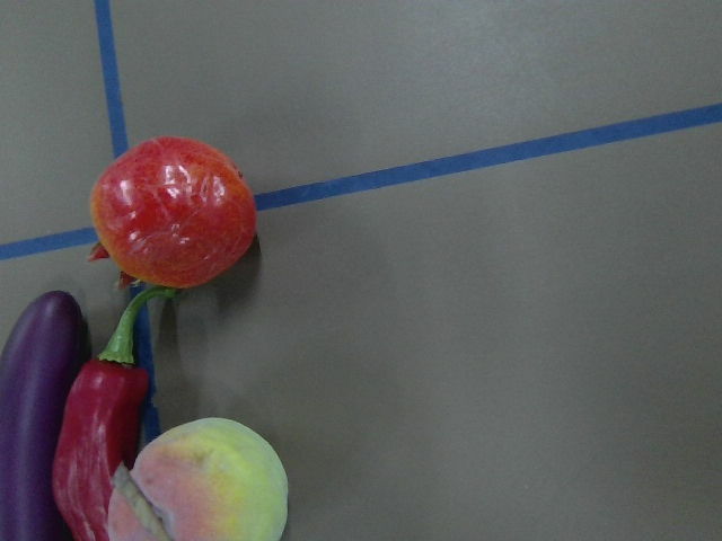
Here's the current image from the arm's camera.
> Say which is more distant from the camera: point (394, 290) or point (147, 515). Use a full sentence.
Comparing point (147, 515) and point (394, 290), the more distant object is point (394, 290).
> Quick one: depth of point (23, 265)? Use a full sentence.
The range from the camera to point (23, 265) is 32.3 cm.
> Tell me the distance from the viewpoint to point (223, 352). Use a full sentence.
Point (223, 352) is at a depth of 30.2 cm.
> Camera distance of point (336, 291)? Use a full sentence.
Point (336, 291) is at a depth of 29.8 cm.
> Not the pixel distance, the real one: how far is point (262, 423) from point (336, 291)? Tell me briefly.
Straight-line distance, point (262, 423) to point (336, 291): 8.6 cm.
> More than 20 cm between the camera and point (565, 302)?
yes
